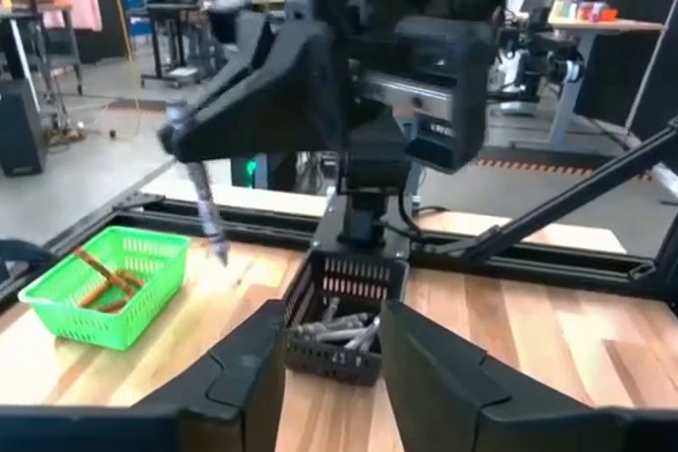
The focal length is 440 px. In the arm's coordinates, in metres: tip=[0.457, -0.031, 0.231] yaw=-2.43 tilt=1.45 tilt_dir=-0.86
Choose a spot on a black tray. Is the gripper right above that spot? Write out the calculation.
Black tray: at (336, 317)
Going straight down, the gripper lands: below the picture
Offset right in the picture ≈ 0.032 m
Offset up in the picture ≈ 0.299 m
Picture right, in the arm's axes = (cos(yaw), sin(yaw)) = (cos(-2.43), sin(-2.43)) = (-0.757, -0.653)
Picture up, in the arm's axes = (-sin(yaw), cos(yaw)) = (0.653, -0.757)
Move = offset right * picture right + offset up * picture up = 0.032 * (-0.757, -0.653) + 0.299 * (0.653, -0.757) = (0.171, -0.247) m
Target = tip + move = (0.457, -0.031) + (0.171, -0.247) = (0.628, -0.278) m
Length of the move = sqrt(0.171^2 + (-0.247)^2) = 0.300 m
Lined up (within 0.02 m)? 0.300 >= 0.02, so no
